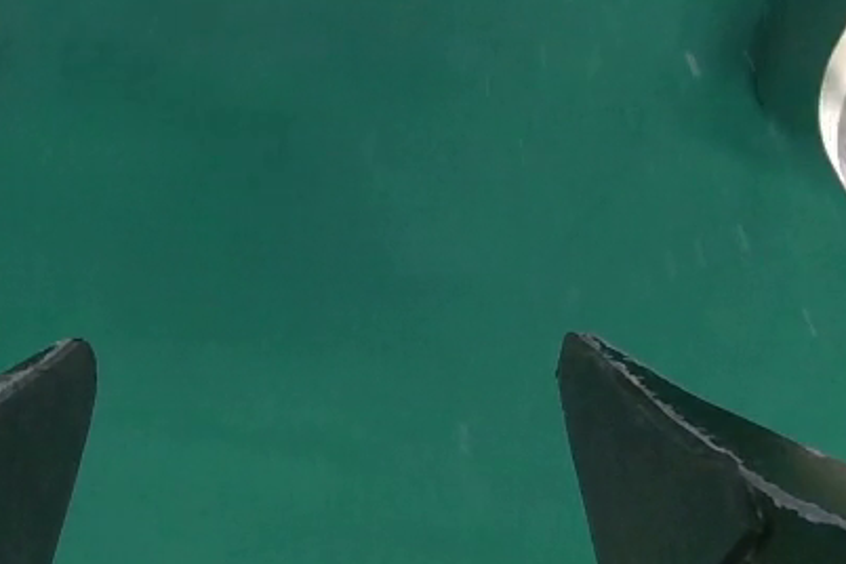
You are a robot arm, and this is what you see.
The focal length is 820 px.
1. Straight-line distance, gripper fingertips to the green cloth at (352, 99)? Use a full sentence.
Distance from the claw tips to the green cloth is estimated at 86 mm.
